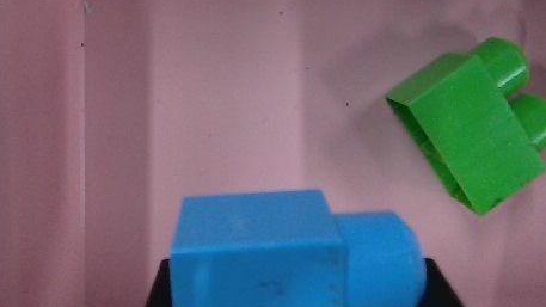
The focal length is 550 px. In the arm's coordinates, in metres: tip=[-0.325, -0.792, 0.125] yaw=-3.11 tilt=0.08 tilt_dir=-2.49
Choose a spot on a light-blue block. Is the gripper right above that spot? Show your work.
Light-blue block: at (256, 258)
Going straight down, the gripper lands at: (304, 280)
Gap right in the image: about -0.014 m
Gap up in the image: about 0.020 m
Image right, in the arm's axes = (cos(yaw), sin(yaw)) = (cos(-3.11), sin(-3.11)) = (-1.000, -0.032)
Image up, in the arm's axes = (-sin(yaw), cos(yaw)) = (0.032, -1.000)
Move = gap right * image right + gap up * image up = -0.014 * (-1.000, -0.032) + 0.020 * (0.032, -1.000) = (0.015, -0.020) m
New position = tip + move = (-0.325, -0.792) + (0.015, -0.020) = (-0.310, -0.812) m
Distance to move = sqrt(0.015^2 + (-0.020)^2) = 0.025 m
Lined up (within 0.02 m)? 0.025 >= 0.02, so no
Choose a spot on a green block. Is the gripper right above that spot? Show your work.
Green block: at (482, 140)
Going straight down, the gripper lands at: (304, 280)
Gap right in the image: about 0.090 m
Gap up in the image: about 0.025 m
Image right, in the arm's axes = (cos(yaw), sin(yaw)) = (cos(-3.11), sin(-3.11)) = (-1.000, -0.032)
Image up, in the arm's axes = (-sin(yaw), cos(yaw)) = (0.032, -1.000)
Move = gap right * image right + gap up * image up = 0.090 * (-1.000, -0.032) + 0.025 * (0.032, -1.000) = (-0.089, -0.028) m
New position = tip + move = (-0.325, -0.792) + (-0.089, -0.028) = (-0.414, -0.820) m
Distance to move = sqrt((-0.089)^2 + (-0.028)^2) = 0.093 m
Lined up (within 0.02 m)? 0.093 >= 0.02, so no
